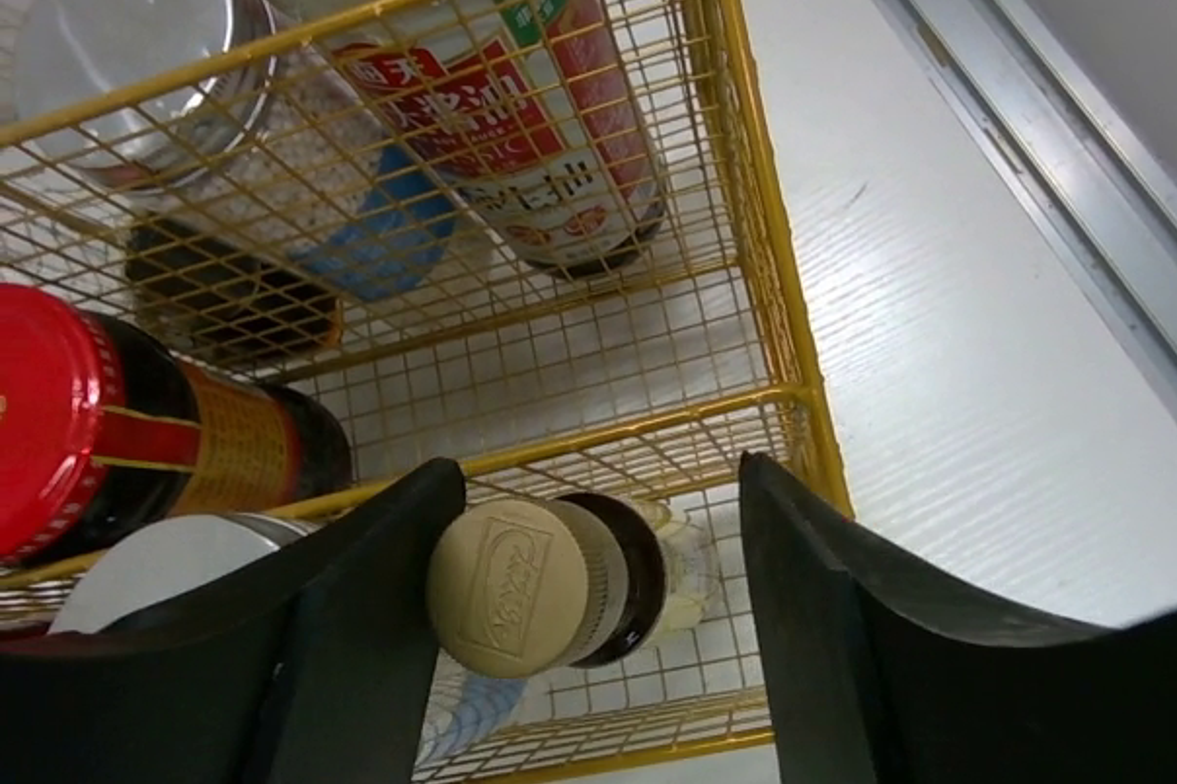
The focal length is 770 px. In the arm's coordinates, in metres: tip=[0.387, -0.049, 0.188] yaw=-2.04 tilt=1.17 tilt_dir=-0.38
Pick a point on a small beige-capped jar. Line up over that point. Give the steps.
Small beige-capped jar: at (517, 586)
Going straight down, the gripper lands at: (701, 533)
Error right in the image ~ -0.003 m
Error up in the image ~ -0.021 m
Image right, in the arm's axes = (cos(yaw), sin(yaw)) = (cos(-2.04), sin(-2.04)) = (-0.452, -0.892)
Image up, in the arm's axes = (-sin(yaw), cos(yaw)) = (0.892, -0.452)
Move = error right * image right + error up * image up = -0.003 * (-0.452, -0.892) + (-0.021) * (0.892, -0.452) = (-0.017, 0.012) m
Target = tip + move = (0.387, -0.049) + (-0.017, 0.012) = (0.370, -0.037) m
Length of the move = sqrt((-0.017)**2 + 0.012**2) = 0.021 m
Lined up already (within 0.02 m)? 0.021 >= 0.02, so no
